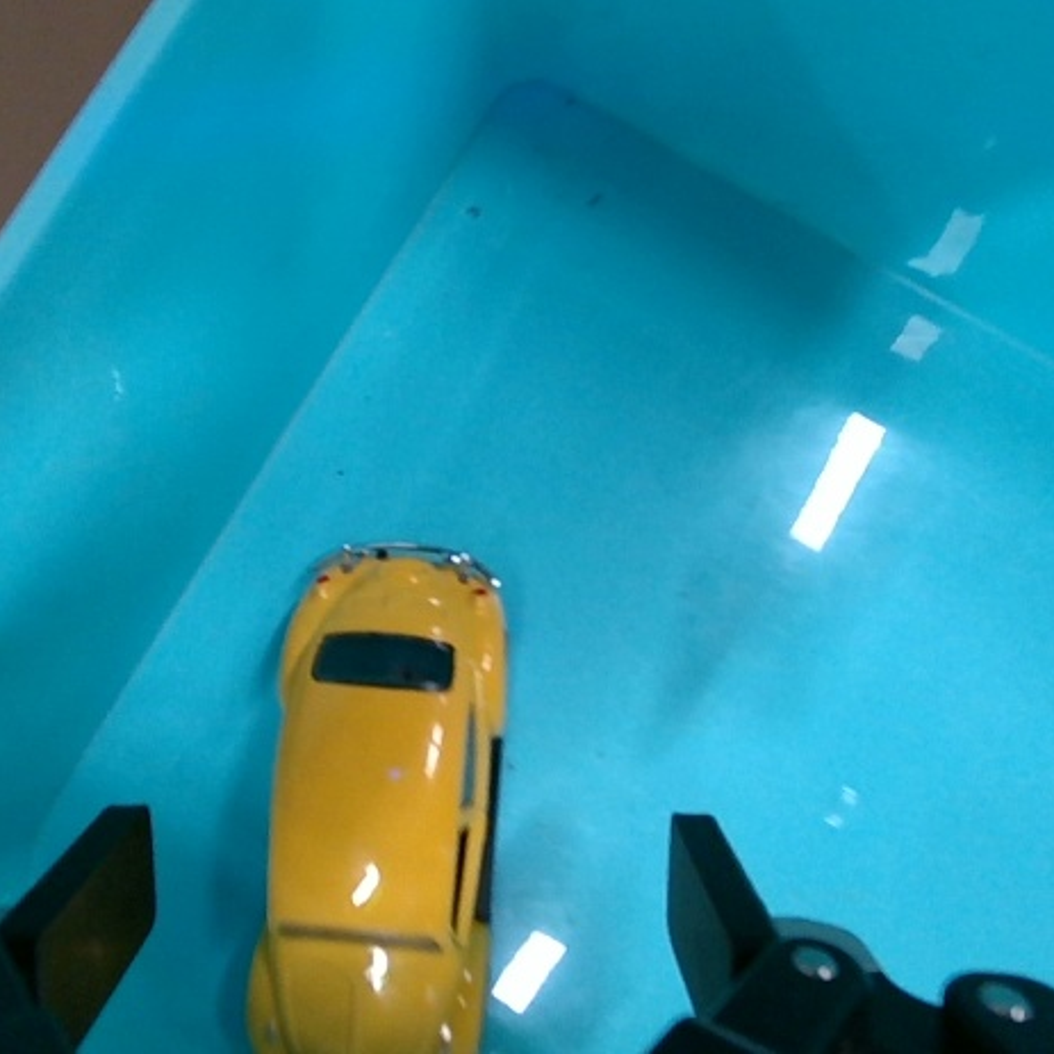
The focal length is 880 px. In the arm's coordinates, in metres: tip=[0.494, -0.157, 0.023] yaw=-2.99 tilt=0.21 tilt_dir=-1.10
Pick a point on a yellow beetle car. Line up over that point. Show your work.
Yellow beetle car: at (372, 957)
Spot straight below the gripper: (418, 831)
Error right in the image ≈ -0.007 m
Error up in the image ≈ -0.020 m
Image right, in the arm's axes = (cos(yaw), sin(yaw)) = (cos(-2.99), sin(-2.99)) = (-0.989, -0.151)
Image up, in the arm's axes = (-sin(yaw), cos(yaw)) = (0.151, -0.989)
Move = error right * image right + error up * image up = -0.007 * (-0.989, -0.151) + (-0.020) * (0.151, -0.989) = (0.004, 0.021) m
New position = tip + move = (0.494, -0.157) + (0.004, 0.021) = (0.498, -0.136) m
Distance to move = sqrt(0.004^2 + 0.021^2) = 0.021 m
Lined up to begin with (within 0.02 m)? 0.021 >= 0.02, so no
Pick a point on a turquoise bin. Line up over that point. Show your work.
Turquoise bin: at (747, 301)
Spot straight below the gripper: (418, 831)
Error right in the image ≈ 0.074 m
Error up in the image ≈ 0.111 m
Image right, in the arm's axes = (cos(yaw), sin(yaw)) = (cos(-2.99), sin(-2.99)) = (-0.989, -0.151)
Image up, in the arm's axes = (-sin(yaw), cos(yaw)) = (0.151, -0.989)
Move = error right * image right + error up * image up = 0.074 * (-0.989, -0.151) + 0.111 * (0.151, -0.989) = (-0.056, -0.121) m
New position = tip + move = (0.494, -0.157) + (-0.056, -0.121) = (0.438, -0.278) m
Distance to move = sqrt((-0.056)^2 + (-0.121)^2) = 0.133 m
Lined up to begin with (within 0.02 m)? 0.133 >= 0.02, so no
